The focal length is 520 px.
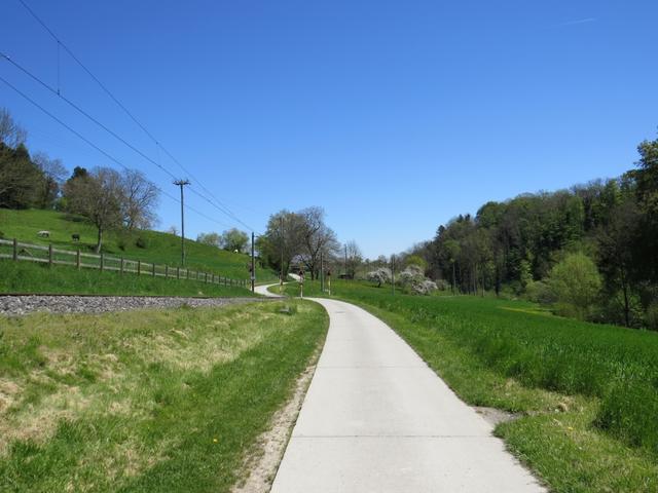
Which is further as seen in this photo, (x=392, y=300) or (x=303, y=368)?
(x=392, y=300)

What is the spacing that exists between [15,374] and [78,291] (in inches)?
702

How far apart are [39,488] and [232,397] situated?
4.29m

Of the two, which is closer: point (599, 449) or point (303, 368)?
point (599, 449)

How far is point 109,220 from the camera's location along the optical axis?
234ft

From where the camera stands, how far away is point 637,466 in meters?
5.50

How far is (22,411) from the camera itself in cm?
694

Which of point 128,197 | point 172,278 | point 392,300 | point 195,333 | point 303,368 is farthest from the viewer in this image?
point 128,197

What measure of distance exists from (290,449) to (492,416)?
11.8 ft

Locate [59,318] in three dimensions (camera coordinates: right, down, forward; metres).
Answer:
(-6.29, 1.69, 12.18)

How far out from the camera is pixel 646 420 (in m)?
6.66

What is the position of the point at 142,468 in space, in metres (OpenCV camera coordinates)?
(-2.13, 2.54, 5.97)

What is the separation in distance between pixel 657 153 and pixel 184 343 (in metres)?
39.5

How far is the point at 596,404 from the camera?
8.70 metres

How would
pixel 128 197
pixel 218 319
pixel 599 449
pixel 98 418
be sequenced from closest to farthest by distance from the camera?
1. pixel 599 449
2. pixel 98 418
3. pixel 218 319
4. pixel 128 197

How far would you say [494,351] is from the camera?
526 inches

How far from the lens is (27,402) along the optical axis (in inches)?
286

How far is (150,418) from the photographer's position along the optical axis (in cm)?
786

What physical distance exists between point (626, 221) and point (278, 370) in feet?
160

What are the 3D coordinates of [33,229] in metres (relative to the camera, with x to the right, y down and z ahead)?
(-44.39, -2.55, 78.50)

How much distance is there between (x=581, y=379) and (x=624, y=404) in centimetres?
249

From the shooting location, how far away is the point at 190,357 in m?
12.9
